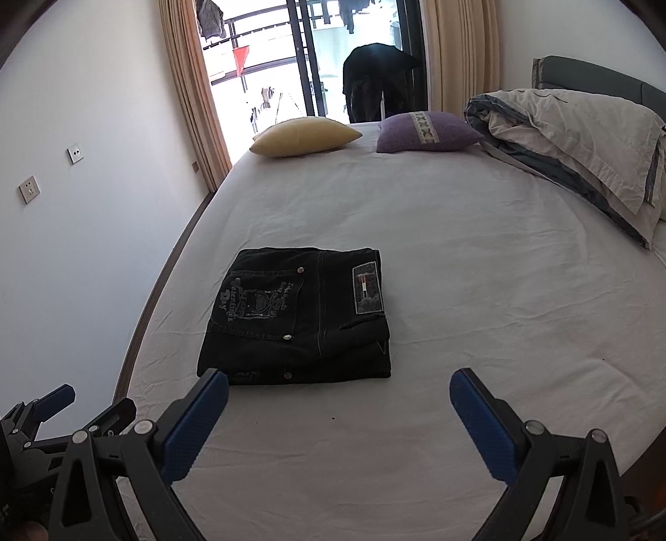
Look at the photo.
Input: closer to camera: the point at (x=398, y=363) or the point at (x=433, y=186)? Answer in JSON.
Output: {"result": "point at (x=398, y=363)"}
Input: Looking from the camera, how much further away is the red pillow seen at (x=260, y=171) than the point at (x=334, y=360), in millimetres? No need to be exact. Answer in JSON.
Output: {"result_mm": null}
Input: Point to a yellow pillow. Answer in JSON.
Output: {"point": [305, 135]}
Input: The pants seen at (x=298, y=321) or the point at (x=544, y=138): which one is nearer the camera? Answer in JSON.
Output: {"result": "pants seen at (x=298, y=321)"}
Input: How far is the point at (x=167, y=306) from the purple pillow seen at (x=428, y=132), in millimetres? No need to be exact. Answer in JSON.
Output: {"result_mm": 1009}
Input: Does the point at (x=358, y=487) fall at a range of less than 400 mm from the camera? Answer in JSON.
Output: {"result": true}
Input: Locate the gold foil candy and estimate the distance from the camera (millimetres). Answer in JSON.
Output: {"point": null, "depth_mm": null}
